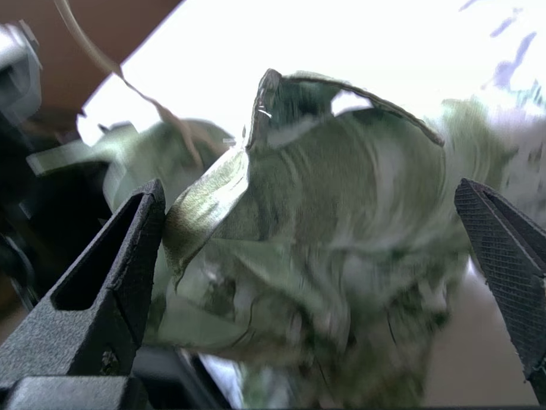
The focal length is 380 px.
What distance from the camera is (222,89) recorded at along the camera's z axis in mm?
635

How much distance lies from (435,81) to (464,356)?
358 mm

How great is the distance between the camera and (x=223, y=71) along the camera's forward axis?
642mm

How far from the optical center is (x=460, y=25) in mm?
528

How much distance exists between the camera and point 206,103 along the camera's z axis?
638mm

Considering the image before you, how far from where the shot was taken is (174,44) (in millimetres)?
685

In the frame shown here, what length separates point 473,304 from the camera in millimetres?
429

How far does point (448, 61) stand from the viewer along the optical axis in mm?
524

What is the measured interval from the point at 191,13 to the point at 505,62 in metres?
0.522

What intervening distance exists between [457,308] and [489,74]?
1.033 ft

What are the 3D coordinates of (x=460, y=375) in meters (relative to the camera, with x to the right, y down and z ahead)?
(0.212, 0.193, 0.423)

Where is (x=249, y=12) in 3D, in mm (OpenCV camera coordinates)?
(-41, -329, 650)

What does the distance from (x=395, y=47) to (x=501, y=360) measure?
0.433 m

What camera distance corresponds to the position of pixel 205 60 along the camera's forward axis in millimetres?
657

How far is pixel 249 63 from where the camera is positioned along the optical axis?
62.7cm

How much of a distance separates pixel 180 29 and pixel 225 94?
170 mm

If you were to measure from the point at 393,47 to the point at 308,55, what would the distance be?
12.9cm

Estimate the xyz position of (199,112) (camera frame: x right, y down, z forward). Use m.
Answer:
(-0.123, -0.154, 0.639)
